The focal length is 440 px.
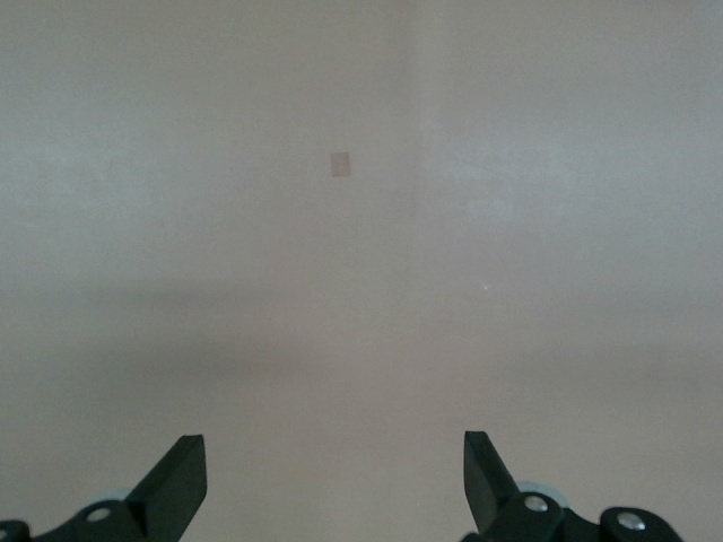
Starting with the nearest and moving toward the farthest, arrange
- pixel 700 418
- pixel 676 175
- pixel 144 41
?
pixel 144 41 < pixel 676 175 < pixel 700 418

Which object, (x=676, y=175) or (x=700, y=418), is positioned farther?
(x=700, y=418)

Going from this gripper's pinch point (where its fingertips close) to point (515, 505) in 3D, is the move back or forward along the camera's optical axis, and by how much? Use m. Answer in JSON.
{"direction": "back", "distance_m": 0.060}

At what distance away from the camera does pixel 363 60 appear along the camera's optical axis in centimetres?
53.2

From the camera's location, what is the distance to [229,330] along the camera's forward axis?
570mm

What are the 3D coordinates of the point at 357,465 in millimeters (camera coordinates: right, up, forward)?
(-10, -261, 600)

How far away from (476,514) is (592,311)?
1.723 ft

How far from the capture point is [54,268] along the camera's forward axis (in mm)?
551

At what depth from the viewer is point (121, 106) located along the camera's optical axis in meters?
0.529

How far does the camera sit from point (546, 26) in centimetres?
53.5

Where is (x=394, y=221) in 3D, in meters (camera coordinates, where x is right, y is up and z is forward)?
(0.038, 0.069, 0.559)

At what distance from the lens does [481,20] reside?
531 mm

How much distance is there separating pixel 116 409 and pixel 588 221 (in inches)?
26.31

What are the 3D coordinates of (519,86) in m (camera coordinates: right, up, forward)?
(0.192, 0.237, 0.543)

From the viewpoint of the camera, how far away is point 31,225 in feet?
1.784

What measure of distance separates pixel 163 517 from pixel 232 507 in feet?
1.831

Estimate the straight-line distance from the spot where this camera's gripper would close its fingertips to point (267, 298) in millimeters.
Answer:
420

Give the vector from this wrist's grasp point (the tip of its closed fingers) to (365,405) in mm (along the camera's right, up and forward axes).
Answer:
(11, -113, 425)

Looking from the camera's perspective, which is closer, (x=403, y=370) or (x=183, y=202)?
(x=183, y=202)

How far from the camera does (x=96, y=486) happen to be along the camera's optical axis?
0.589 meters

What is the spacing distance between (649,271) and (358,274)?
387 mm

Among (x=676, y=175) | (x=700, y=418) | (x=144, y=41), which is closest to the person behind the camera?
(x=144, y=41)

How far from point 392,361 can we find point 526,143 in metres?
0.330

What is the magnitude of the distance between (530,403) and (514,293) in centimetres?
15.7

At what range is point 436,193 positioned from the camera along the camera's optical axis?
1.826 ft

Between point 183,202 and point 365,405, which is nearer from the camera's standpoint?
point 183,202

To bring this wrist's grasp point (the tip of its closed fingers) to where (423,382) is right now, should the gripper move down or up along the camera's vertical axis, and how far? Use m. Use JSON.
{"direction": "down", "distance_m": 0.081}
